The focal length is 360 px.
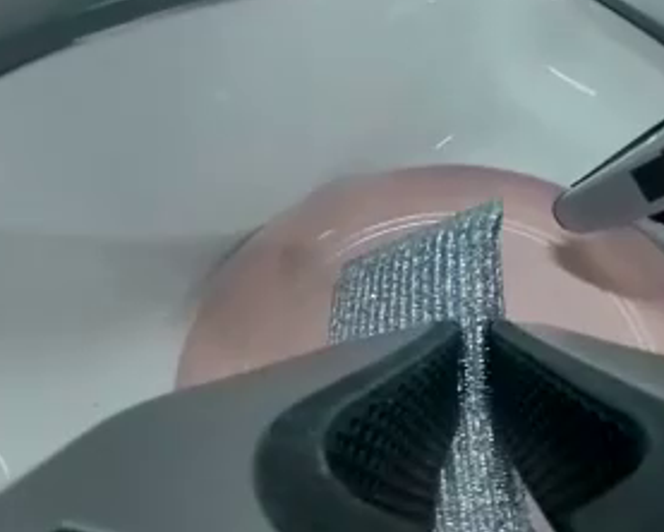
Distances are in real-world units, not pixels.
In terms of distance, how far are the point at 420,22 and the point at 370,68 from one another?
1.79 inches

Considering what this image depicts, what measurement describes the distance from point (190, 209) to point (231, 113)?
0.163 feet

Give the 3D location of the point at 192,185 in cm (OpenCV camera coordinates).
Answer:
(-6.6, -3.5, 17.5)

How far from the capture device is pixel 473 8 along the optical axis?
191 mm

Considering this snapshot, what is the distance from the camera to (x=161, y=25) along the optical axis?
12.2 cm

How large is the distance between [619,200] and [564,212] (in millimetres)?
35

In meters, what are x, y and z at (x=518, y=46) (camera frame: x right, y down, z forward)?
(0.131, -0.160, 0.208)

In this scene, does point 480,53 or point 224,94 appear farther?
point 480,53

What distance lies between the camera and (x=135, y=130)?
14.4 centimetres

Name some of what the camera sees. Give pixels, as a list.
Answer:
- plate [636,305]
- mesh [418,286]

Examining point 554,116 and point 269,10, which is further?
point 554,116

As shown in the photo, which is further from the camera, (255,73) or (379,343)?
(255,73)

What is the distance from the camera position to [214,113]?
0.521ft

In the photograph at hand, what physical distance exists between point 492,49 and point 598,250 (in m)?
0.16

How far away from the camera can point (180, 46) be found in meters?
0.13

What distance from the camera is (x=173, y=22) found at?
12.4 centimetres

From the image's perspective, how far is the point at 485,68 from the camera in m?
0.22

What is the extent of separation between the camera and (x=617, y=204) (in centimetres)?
14.3
